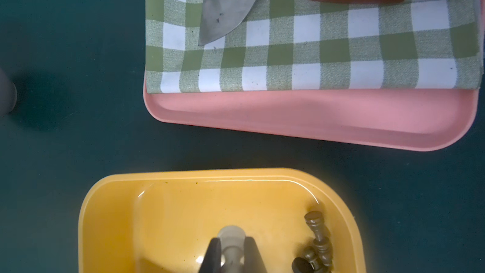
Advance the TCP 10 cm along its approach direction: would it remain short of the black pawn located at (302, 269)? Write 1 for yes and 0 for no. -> 0
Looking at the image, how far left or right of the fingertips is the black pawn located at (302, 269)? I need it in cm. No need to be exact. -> 7 cm right
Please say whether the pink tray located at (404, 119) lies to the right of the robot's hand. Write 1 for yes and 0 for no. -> 1
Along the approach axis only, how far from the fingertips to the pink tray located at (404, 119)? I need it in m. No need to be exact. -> approx. 0.10 m
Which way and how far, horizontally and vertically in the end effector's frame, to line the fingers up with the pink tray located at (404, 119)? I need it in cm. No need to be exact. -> 15 cm right, 2 cm up
